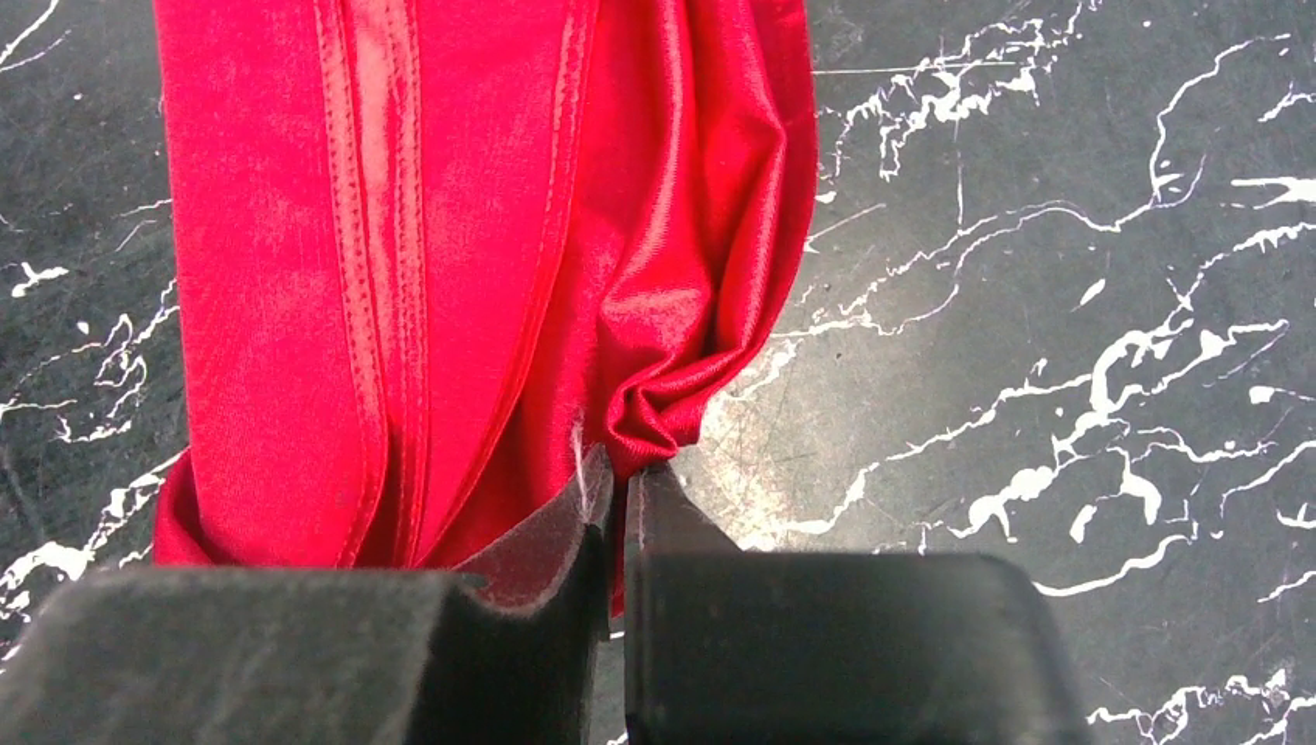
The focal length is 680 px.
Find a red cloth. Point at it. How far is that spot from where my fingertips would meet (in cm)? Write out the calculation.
Where the fingertips would meet: pixel (623, 459), depth ≈ 14.9 cm
Red cloth: pixel (495, 179), depth ≈ 17.2 cm
Ahead = object depth − fingertip depth = 17.2 − 14.9 = 2.3 cm
Right of the fingertips ≈ -3.4 cm
Down from the fingertips ≈ -6.9 cm
Distance = √(ahead² + right² + down²) = √(2.3² + (-3.4)² + (-6.9)²) = 8.0 cm
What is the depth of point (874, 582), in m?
0.03
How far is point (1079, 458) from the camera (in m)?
0.20
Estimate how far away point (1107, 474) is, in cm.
19.8
